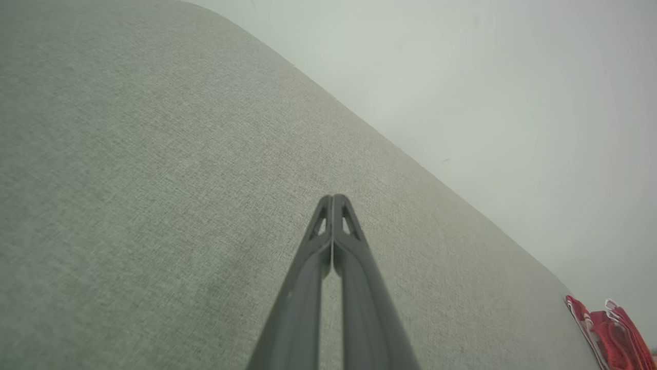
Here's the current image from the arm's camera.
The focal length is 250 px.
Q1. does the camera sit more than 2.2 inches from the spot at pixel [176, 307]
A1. yep

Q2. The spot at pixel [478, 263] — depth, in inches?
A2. 12.8 inches

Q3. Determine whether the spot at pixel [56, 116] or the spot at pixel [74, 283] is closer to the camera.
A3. the spot at pixel [74, 283]

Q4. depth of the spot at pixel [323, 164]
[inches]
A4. 10.3 inches

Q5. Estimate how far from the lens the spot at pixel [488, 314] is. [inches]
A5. 10.6 inches

